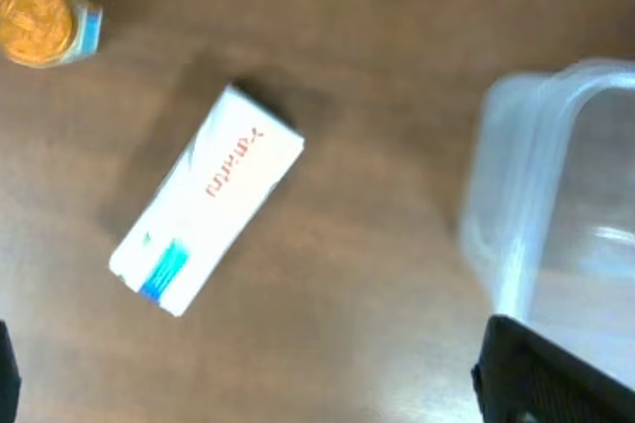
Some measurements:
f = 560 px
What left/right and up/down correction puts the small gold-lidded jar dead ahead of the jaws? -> Left: 0.097 metres, then up: 0.015 metres
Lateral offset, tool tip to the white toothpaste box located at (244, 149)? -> Left: 0.004 metres
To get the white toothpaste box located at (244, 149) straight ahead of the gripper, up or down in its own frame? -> Down
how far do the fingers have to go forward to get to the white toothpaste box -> 0.193 metres
